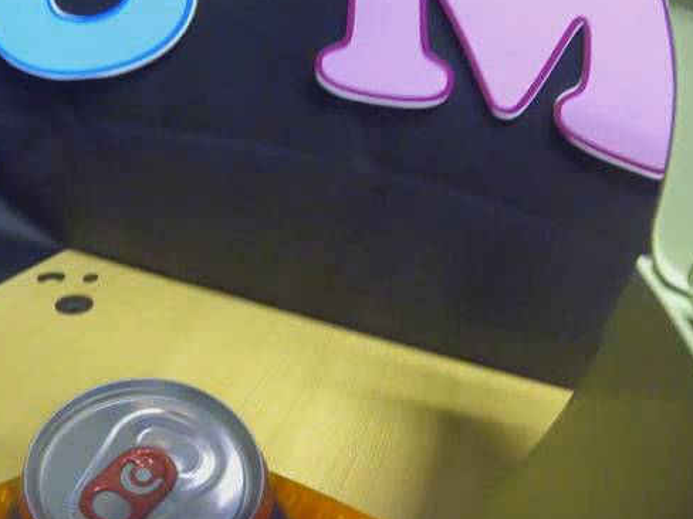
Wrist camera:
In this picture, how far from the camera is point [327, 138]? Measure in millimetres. 437 mm
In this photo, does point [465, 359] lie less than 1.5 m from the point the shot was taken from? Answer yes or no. Yes
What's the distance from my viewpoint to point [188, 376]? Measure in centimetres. 46.7 cm
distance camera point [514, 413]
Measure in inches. 20.1 in
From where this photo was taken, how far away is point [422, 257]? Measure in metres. 0.502 m
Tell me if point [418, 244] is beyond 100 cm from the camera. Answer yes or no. No
